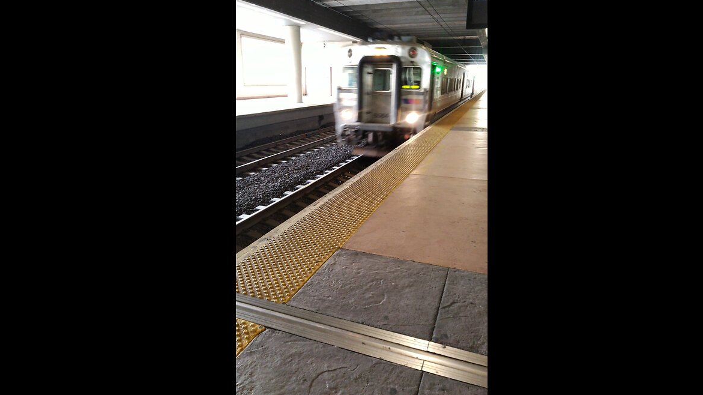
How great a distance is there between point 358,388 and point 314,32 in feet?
58.8

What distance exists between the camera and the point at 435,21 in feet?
57.8

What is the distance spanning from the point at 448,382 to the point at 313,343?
0.68 metres

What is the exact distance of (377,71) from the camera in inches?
404

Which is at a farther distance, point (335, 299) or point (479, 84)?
point (479, 84)

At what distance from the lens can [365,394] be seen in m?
1.83

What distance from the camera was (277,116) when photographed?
12140 mm

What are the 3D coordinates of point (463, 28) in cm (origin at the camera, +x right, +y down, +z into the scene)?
(510, -768, 1917)

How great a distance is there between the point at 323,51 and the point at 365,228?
64.8ft

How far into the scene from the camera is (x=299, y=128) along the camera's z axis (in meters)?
13.7

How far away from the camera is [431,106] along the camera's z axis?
11.0m

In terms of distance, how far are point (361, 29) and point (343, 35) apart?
1.76m

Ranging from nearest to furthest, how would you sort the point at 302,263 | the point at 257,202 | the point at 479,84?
the point at 302,263
the point at 257,202
the point at 479,84

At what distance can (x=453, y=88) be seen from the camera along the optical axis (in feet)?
51.5

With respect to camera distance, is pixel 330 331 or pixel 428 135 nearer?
pixel 330 331

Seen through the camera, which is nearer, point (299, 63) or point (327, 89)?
point (299, 63)

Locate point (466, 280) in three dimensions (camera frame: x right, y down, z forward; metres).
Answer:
(0.76, 0.55, 2.80)

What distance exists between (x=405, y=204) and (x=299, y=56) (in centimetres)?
1311

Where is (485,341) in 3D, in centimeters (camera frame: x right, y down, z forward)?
(68, 73, 214)

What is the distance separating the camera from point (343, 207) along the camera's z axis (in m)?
4.27

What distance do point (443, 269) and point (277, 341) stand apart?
1.31 metres

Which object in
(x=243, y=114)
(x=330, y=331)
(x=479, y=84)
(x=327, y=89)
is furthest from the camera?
(x=479, y=84)

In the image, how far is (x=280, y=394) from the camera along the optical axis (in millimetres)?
1842
